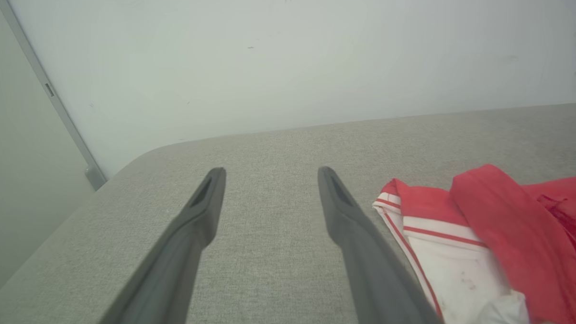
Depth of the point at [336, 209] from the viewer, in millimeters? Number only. 81
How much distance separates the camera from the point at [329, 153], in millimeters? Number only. 377
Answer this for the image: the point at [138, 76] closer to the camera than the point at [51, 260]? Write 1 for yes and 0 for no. 0
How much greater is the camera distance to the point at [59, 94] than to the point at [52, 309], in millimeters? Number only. 448
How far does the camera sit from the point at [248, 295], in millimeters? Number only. 204
